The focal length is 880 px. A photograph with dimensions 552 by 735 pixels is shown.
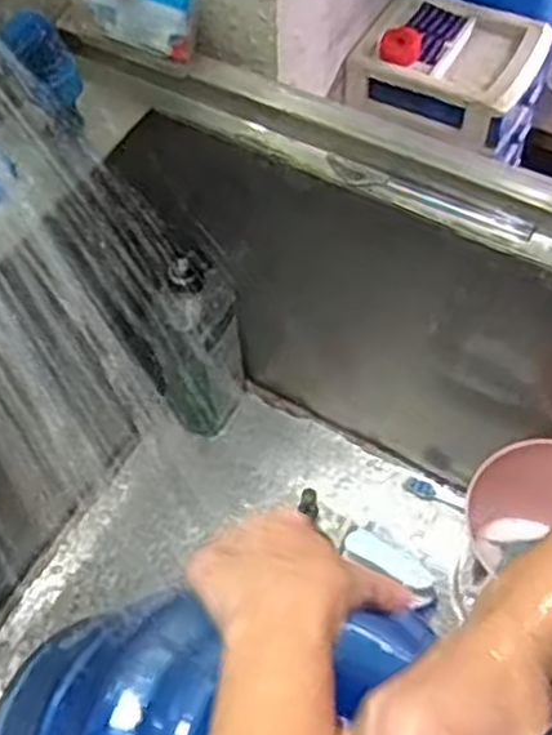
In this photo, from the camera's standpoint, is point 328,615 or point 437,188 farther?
point 437,188

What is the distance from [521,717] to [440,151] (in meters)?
0.41

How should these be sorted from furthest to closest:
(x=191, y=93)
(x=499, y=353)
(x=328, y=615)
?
(x=499, y=353), (x=191, y=93), (x=328, y=615)

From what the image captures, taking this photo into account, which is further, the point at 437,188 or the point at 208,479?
the point at 208,479

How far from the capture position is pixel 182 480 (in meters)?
0.93

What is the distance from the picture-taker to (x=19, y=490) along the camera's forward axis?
35.23 inches

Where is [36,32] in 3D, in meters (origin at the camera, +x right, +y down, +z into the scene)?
(-0.176, -0.245, 0.638)

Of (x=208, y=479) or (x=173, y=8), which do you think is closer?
(x=173, y=8)

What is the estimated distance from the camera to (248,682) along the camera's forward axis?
386 millimetres

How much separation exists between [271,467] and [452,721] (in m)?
0.58

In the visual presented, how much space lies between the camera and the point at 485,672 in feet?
1.26

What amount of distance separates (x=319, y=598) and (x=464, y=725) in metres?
0.09

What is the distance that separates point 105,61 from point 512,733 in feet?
2.00

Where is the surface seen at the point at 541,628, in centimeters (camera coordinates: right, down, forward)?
(12.1, 12.0, 40.7)

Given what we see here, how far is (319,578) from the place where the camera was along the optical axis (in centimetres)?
44.2

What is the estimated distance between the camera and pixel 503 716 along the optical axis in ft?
1.23

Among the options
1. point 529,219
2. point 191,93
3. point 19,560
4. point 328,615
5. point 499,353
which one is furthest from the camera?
point 499,353

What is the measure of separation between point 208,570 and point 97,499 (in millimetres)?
489

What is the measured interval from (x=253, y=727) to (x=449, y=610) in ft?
1.74

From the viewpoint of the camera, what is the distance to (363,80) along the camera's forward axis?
2.755 feet

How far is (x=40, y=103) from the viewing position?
668mm

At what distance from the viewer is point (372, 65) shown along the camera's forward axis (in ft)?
2.73

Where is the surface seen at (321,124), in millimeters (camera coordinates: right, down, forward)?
(34, -187, 679)
